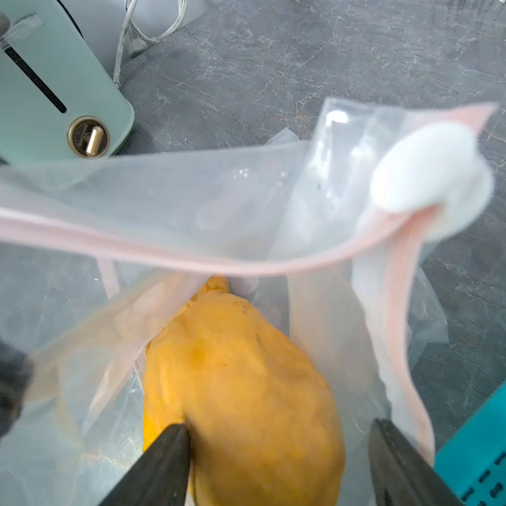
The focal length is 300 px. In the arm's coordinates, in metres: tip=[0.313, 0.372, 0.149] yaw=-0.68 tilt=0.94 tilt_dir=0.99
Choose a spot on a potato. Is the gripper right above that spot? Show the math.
Potato: pixel (244, 370)
Where the gripper would land: (281, 435)
Error right in the picture ~ -0.010 m
Error up in the picture ~ 0.017 m
Picture right, in the arm's axes = (cos(yaw), sin(yaw)) = (cos(-0.68), sin(-0.68)) = (0.778, -0.629)
Picture up, in the arm's axes = (-sin(yaw), cos(yaw)) = (0.629, 0.778)
Move = error right * picture right + error up * picture up = -0.010 * (0.778, -0.629) + 0.017 * (0.629, 0.778) = (0.003, 0.020) m
New position = tip + move = (0.313, 0.372) + (0.003, 0.020) = (0.316, 0.392) m
Distance to move = sqrt(0.003**2 + 0.020**2) = 0.02022 m
Lined up (within 0.02 m)? 0.02022 >= 0.02, so no
